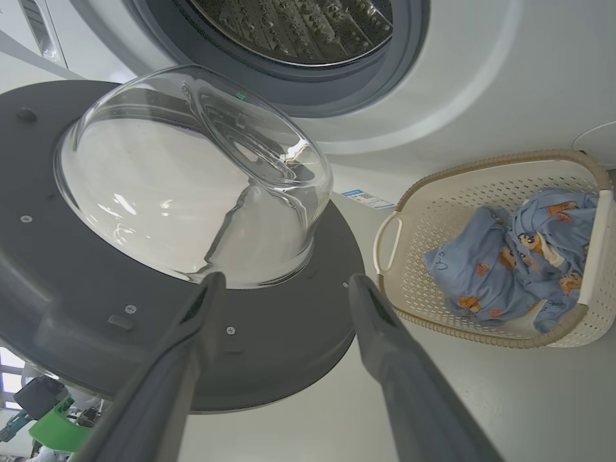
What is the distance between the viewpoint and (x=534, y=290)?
428mm

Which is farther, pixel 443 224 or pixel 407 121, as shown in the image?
pixel 443 224

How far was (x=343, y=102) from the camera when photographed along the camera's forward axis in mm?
427

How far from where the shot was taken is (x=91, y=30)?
0.344 metres

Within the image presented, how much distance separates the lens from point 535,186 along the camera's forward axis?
1.407 ft

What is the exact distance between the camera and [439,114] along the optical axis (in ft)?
1.291

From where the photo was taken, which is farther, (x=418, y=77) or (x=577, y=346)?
(x=577, y=346)

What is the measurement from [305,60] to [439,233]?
1.165 ft

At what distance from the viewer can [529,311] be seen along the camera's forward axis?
446 millimetres

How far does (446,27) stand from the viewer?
28.2 centimetres

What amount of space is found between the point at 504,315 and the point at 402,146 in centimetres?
26.9

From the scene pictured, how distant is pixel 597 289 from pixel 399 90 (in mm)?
272

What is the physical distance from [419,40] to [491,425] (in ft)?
1.583

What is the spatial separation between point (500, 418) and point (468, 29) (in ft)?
1.520

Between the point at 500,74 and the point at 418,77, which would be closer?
the point at 500,74

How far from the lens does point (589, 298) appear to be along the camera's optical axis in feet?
0.938

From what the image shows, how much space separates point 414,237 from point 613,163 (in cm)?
25.7

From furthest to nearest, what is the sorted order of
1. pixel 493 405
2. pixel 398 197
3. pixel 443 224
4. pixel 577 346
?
pixel 398 197, pixel 443 224, pixel 493 405, pixel 577 346

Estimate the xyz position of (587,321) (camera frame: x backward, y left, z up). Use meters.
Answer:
(-0.303, -0.252, -0.081)

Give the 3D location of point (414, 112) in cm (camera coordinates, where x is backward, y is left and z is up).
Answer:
(-40.8, -13.1, 14.7)

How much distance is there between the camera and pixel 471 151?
436 mm

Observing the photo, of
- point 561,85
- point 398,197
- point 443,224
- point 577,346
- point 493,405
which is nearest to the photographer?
point 561,85

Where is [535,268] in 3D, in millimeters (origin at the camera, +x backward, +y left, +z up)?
(-392, -264, -44)
